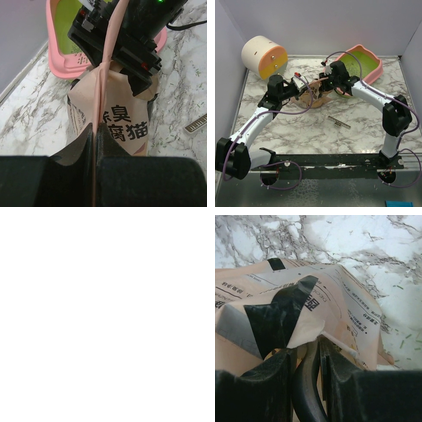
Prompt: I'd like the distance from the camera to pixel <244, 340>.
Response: 4.9 inches

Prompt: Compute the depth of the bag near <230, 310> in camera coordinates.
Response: 4.8 inches

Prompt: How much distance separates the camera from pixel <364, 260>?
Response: 10.8 inches

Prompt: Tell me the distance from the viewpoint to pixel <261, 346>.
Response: 5.0 inches

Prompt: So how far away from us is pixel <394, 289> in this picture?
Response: 10.1 inches

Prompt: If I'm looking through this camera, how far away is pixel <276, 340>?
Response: 5.0 inches

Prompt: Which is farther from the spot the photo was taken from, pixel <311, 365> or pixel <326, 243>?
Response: pixel <326, 243>

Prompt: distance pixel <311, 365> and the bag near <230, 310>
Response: 2.8 inches

